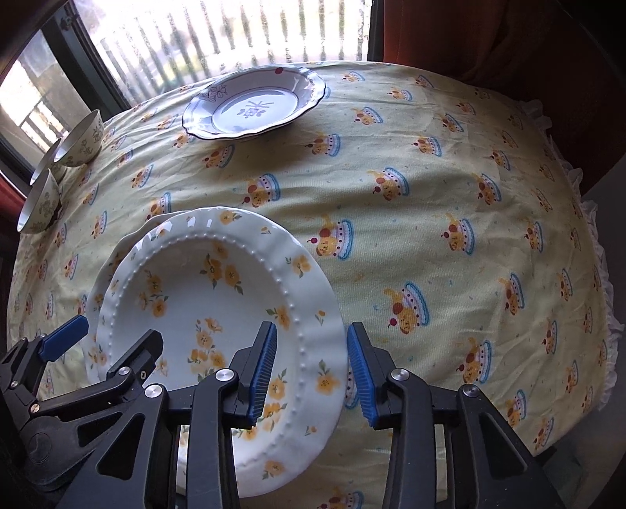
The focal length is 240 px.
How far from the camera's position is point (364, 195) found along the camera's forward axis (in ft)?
0.656

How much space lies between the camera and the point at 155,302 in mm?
162

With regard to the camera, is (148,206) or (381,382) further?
(148,206)

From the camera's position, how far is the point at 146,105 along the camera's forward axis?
0.306 meters

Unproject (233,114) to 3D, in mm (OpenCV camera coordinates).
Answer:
(-98, -195, 250)

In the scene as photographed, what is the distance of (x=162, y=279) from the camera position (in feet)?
0.534

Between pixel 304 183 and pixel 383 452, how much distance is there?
237 mm

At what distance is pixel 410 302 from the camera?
176 millimetres

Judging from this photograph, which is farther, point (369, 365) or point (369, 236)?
point (369, 236)

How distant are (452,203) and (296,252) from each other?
0.164m

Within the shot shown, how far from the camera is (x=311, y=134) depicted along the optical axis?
0.235m

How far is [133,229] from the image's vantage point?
212mm

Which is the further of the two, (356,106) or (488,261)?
(356,106)

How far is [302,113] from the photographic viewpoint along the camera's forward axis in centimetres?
20.3

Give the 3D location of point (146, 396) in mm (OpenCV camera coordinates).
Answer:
(-57, 44, 61)

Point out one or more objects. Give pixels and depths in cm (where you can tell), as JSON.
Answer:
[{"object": "blue-and-white scalloped plate", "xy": [254, 106], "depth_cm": 25.3}, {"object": "beaded ring", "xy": [263, 266]}, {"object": "similar scalloped plate", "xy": [117, 259], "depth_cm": 16.7}]

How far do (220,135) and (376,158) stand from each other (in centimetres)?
15.8

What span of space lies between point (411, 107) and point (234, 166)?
9.43 inches
